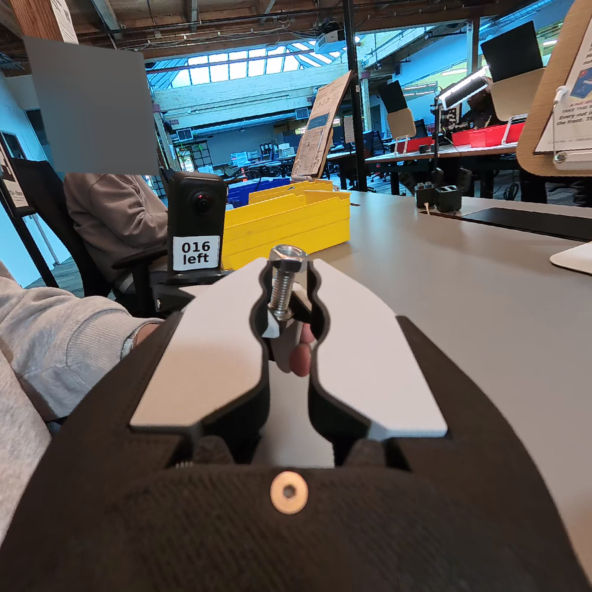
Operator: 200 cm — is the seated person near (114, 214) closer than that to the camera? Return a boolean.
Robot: true
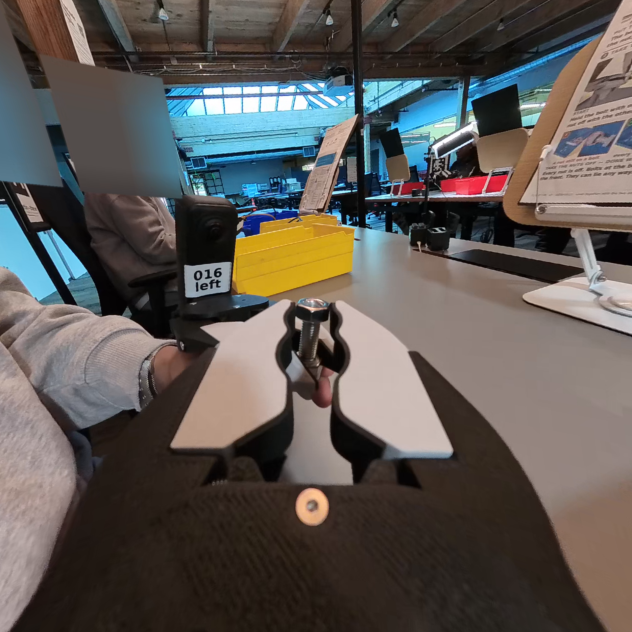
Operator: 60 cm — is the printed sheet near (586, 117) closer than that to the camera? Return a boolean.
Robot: true
